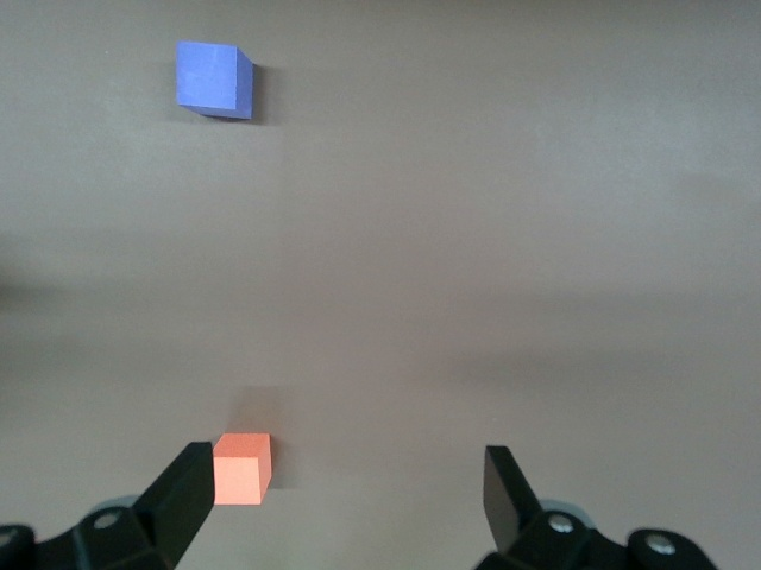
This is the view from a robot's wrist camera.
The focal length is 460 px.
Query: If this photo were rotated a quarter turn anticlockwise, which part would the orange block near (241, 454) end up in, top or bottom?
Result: bottom
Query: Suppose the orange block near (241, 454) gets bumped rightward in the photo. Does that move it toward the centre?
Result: yes
